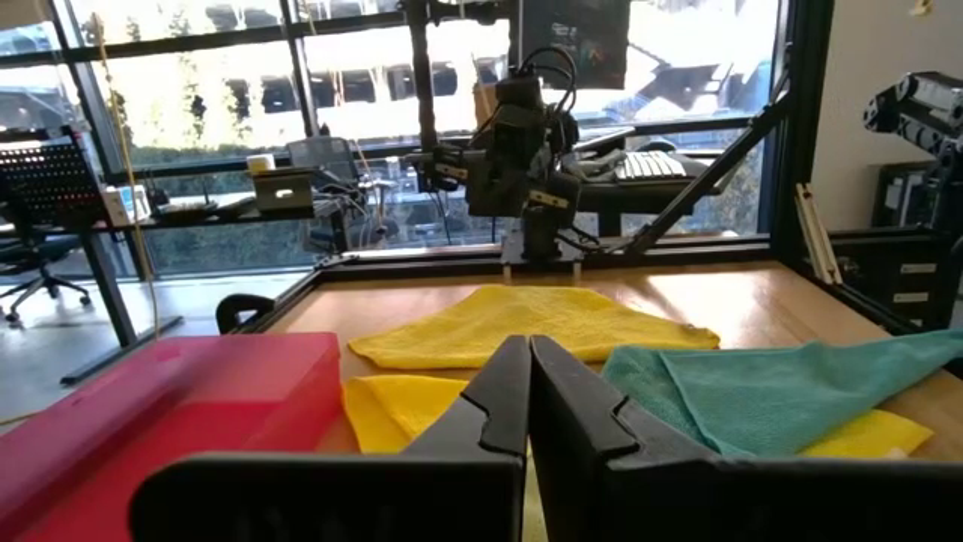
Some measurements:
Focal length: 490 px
Q: Under 68 centimetres from my fingertips to the teal towel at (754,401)? (yes/no)
A: Yes
